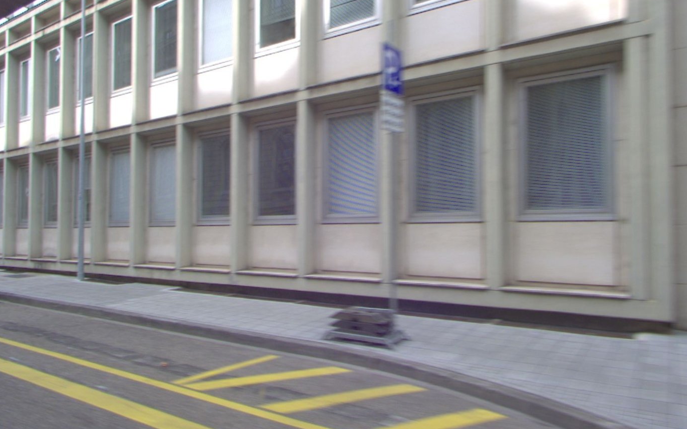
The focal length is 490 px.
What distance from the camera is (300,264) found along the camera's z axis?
10.0 m

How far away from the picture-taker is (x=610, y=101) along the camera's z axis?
7.30m

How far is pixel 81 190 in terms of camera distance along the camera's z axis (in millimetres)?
15592

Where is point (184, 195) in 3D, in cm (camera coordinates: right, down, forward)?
(-397, -44, 1217)

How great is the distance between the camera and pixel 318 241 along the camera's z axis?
33.4ft

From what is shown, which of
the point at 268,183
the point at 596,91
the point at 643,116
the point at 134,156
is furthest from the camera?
the point at 134,156

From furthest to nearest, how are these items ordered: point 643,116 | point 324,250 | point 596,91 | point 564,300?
point 324,250, point 596,91, point 564,300, point 643,116

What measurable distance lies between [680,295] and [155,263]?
11614 millimetres

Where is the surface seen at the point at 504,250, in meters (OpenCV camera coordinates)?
(2.57, 0.55, 7.91)

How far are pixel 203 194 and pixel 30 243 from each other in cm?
831

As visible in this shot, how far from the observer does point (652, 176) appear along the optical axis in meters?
6.72

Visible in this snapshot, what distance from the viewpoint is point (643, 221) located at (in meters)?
6.75

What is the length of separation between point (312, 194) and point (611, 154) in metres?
5.40

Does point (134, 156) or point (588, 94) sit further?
point (134, 156)

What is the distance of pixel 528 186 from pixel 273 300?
17.8ft

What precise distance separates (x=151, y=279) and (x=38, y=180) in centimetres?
691

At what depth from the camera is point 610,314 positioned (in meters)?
6.92

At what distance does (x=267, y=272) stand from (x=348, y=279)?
2273 millimetres

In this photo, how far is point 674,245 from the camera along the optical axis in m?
6.60

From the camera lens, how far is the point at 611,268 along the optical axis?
23.8 feet

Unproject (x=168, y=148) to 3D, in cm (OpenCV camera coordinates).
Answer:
(-469, -168, 1307)

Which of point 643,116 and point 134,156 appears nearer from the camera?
point 643,116

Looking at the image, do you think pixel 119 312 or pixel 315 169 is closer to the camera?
pixel 119 312
